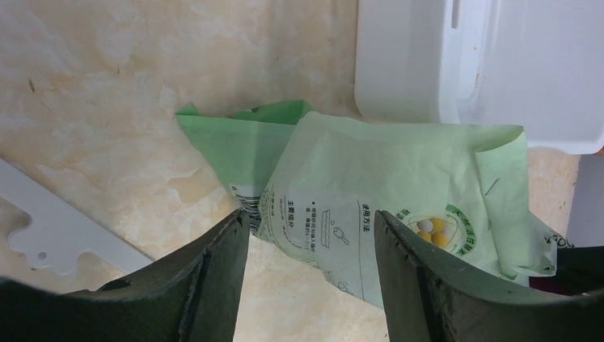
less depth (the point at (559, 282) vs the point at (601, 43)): The point at (559, 282)
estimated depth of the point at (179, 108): 298 millimeters
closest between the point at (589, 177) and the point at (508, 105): The point at (508, 105)
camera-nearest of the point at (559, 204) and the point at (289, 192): The point at (289, 192)
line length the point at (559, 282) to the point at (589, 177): 692 millimeters
